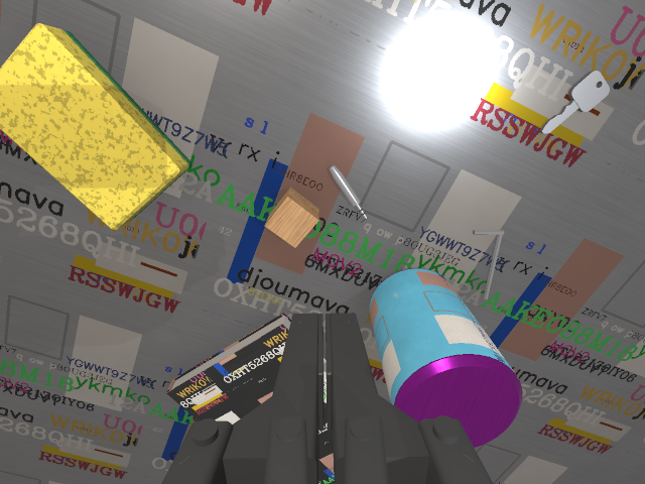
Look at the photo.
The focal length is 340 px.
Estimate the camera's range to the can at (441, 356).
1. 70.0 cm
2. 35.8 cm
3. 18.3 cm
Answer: 3. 18.3 cm
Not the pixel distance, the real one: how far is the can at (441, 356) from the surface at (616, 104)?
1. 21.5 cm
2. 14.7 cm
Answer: 1. 21.5 cm
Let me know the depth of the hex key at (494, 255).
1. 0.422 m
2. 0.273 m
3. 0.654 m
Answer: 2. 0.273 m
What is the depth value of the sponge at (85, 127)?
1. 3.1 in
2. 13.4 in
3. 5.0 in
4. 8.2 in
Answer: 4. 8.2 in
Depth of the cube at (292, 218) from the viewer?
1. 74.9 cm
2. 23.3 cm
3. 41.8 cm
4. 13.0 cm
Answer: 2. 23.3 cm
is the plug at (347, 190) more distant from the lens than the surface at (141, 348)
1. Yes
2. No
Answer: 2. No
